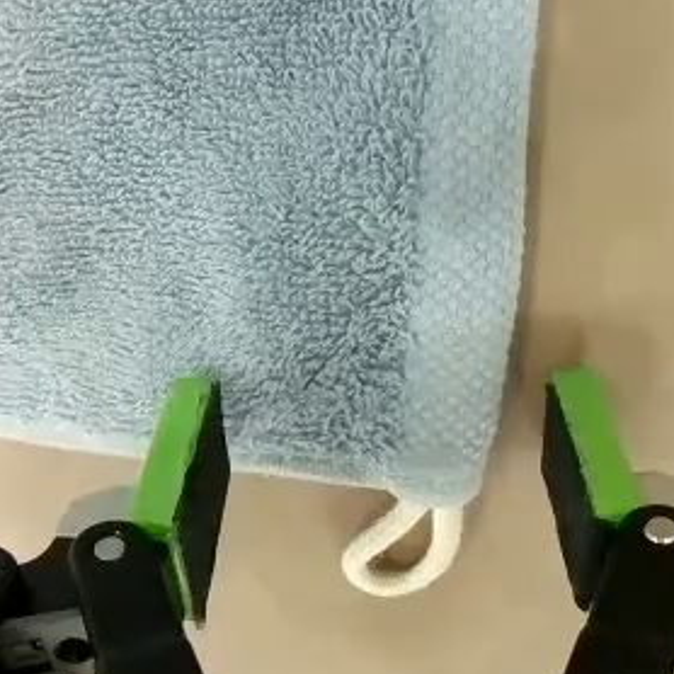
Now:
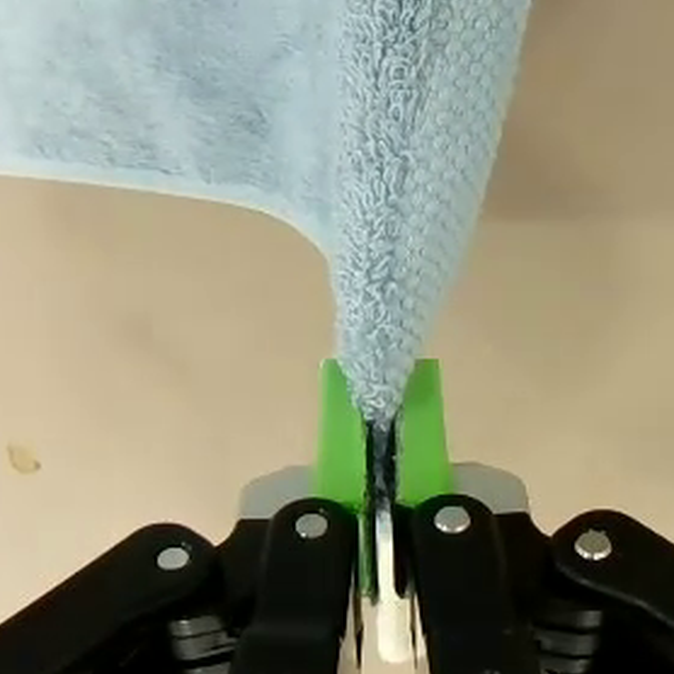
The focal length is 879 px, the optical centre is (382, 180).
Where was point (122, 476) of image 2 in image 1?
out of view
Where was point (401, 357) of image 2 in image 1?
moved
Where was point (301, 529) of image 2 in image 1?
on the gripper
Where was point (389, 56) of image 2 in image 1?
moved
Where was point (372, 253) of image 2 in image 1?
moved
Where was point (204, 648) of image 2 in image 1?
on the gripper
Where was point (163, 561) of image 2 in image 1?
on the gripper
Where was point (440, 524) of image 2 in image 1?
on the gripper
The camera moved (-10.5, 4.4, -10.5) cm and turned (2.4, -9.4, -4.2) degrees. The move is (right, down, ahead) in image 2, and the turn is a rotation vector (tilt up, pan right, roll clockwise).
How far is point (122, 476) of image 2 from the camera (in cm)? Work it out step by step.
Same point in image 1: out of view, so can't triangulate
Estimated depth ≈ 36.6 cm
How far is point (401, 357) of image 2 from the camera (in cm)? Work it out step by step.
Same point in image 1: it moved, so can't triangulate
Estimated depth ≈ 13.5 cm
